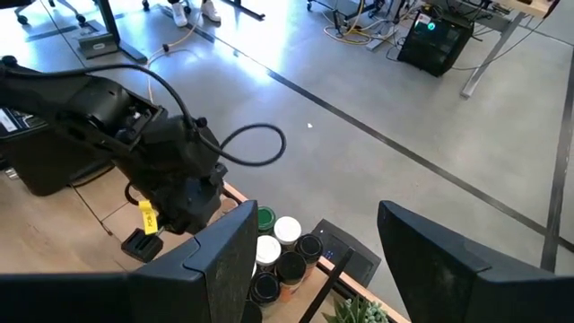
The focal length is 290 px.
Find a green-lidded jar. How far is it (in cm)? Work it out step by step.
Pixel: (265, 214)
Edge pixels: (266, 206), (266, 234)
Apparent size = 234 - 206 = 28 px
Real size ~ 4.6 cm
Distance from the camera = focal length * real size / apparent size = 290 * 4.6 / 28 = 47.6 cm
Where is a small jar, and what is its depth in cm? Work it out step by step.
Pixel: (288, 227)
Edge pixels: (281, 243), (293, 218)
Apparent size = sqrt((293 - 281)**2 + (243 - 218)**2) = 28 px
Real size ~ 4.6 cm
Distance from the camera = focal length * real size / apparent size = 290 * 4.6 / 28 = 47.6 cm
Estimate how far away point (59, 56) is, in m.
2.199
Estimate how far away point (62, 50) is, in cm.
224.1
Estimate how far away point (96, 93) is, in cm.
31.8
